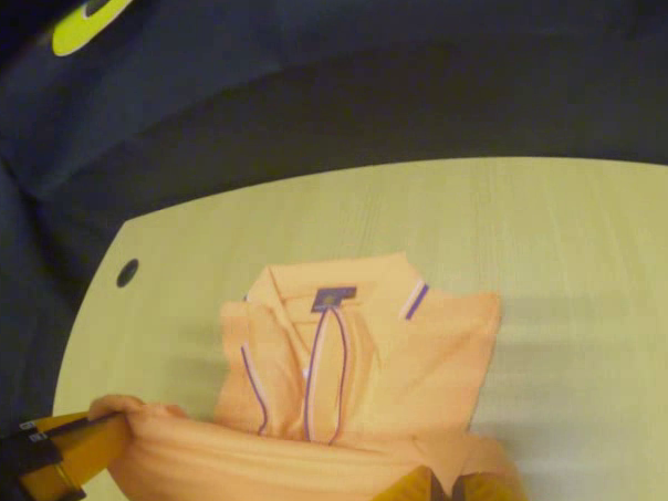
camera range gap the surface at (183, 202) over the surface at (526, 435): 18 in.
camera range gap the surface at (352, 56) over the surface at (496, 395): 5 in.
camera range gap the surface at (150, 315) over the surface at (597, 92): 6 in.
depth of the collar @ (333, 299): 14 in.
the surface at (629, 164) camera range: 14 in.
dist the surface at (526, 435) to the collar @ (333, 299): 9 in.
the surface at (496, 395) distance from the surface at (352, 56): 16 in.
